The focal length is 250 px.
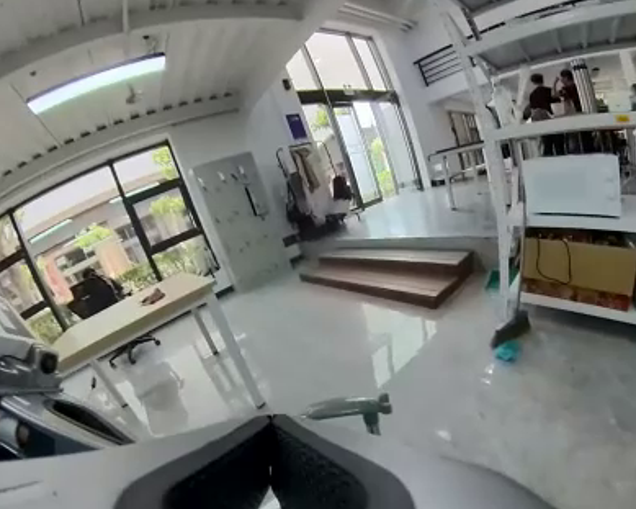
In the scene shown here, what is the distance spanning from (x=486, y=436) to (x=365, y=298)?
1.422 m

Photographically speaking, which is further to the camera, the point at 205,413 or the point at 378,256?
the point at 378,256

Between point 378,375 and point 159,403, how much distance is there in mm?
1482

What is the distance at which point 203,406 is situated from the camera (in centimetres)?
121.0

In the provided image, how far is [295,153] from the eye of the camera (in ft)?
12.191

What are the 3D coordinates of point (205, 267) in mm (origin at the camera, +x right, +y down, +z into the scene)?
(-1626, 155, 3347)

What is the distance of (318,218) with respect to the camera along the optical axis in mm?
3912

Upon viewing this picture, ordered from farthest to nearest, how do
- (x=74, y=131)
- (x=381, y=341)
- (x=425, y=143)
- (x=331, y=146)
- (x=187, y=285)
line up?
(x=425, y=143) > (x=331, y=146) > (x=74, y=131) > (x=381, y=341) > (x=187, y=285)

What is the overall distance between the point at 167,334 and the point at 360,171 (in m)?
4.635

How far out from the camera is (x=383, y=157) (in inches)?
218.81

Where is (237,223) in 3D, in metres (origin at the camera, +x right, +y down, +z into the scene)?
(-1.022, -0.423, 3.112)

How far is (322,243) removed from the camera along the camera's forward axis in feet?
11.186

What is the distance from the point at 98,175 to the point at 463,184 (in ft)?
20.803

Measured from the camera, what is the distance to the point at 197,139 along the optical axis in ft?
10.368

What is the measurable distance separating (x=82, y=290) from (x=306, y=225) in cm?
321.8

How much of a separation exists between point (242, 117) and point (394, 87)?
13.527 ft

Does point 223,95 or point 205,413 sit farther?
point 223,95

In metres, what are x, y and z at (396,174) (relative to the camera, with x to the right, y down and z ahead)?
(1.852, -1.899, 5.840)

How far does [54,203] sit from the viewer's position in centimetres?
227.7

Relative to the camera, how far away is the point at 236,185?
3.084 m

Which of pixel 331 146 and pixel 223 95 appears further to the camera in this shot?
pixel 331 146

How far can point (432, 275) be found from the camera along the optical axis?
1.881 m

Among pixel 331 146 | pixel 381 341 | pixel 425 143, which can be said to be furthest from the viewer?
pixel 425 143
